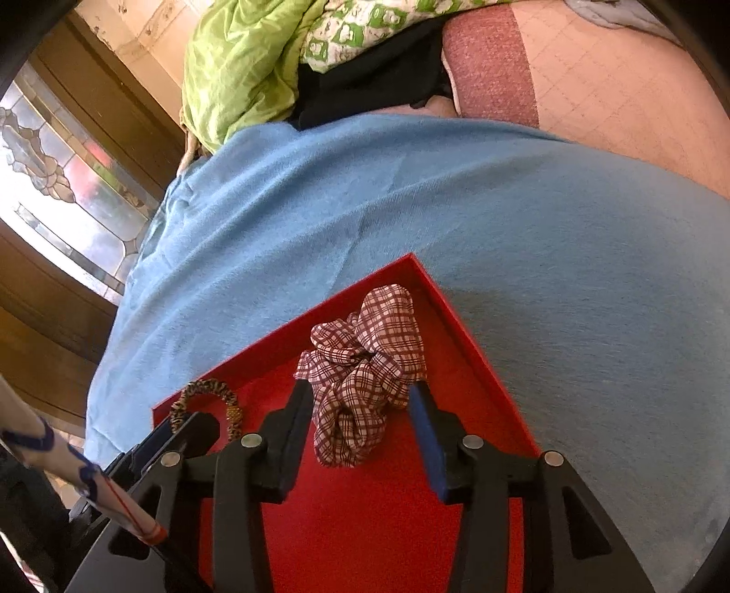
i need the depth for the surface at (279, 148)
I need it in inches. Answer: 12.6 inches
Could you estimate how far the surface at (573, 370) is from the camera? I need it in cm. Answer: 12.4 centimeters
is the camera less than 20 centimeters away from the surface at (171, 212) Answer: nope
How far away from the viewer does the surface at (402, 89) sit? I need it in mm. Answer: 290 millimeters
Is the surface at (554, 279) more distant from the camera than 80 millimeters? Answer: yep
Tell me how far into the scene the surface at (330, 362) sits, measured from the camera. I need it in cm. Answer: 14.4 centimeters
